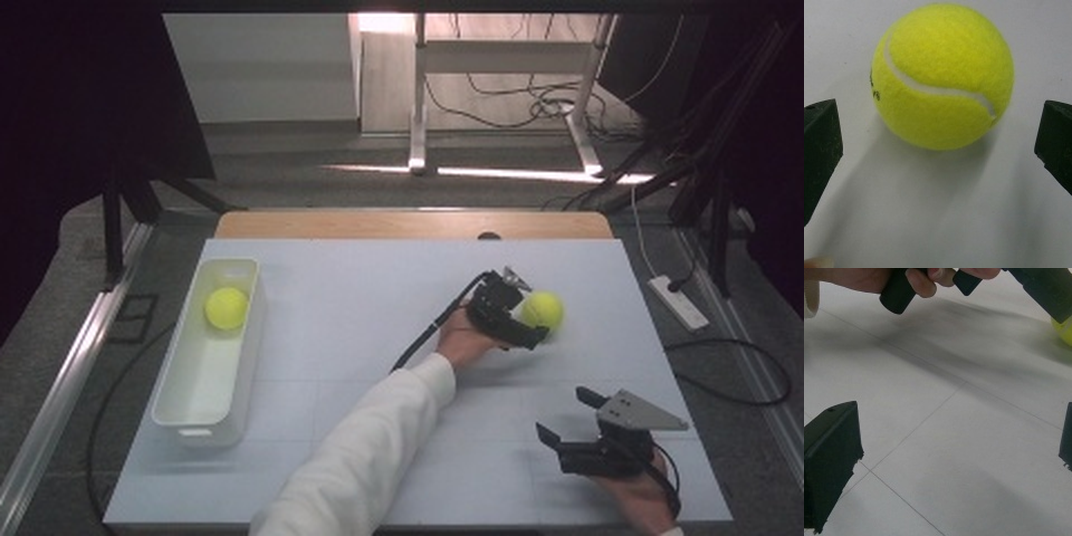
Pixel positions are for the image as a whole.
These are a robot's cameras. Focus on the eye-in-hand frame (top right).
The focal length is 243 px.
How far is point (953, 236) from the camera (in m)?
0.115
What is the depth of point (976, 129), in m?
0.101
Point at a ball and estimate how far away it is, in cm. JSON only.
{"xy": [942, 76], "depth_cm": 8.7}
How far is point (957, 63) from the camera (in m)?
0.086
